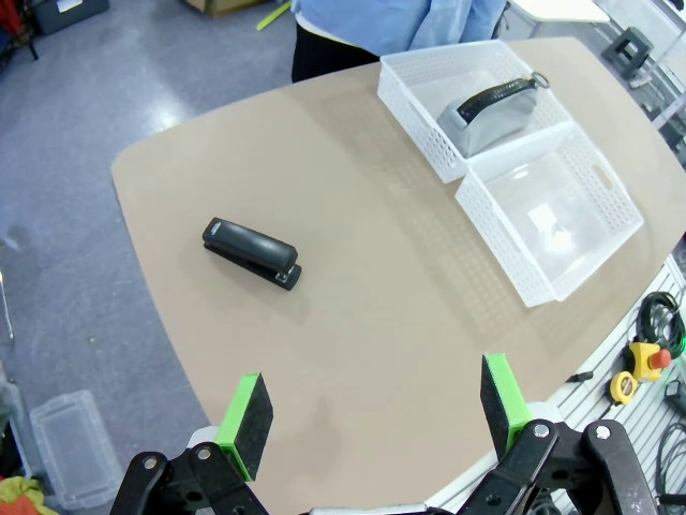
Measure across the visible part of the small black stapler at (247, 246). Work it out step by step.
Physical size ~ 12.1 cm
Edge pixels: (206, 226), (299, 273)
Size in the image = sqrt((299 - 206)**2 + (273 - 226)**2) = 104 px
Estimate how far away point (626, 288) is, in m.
0.554
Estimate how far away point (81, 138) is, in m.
1.493
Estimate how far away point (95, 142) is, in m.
1.501
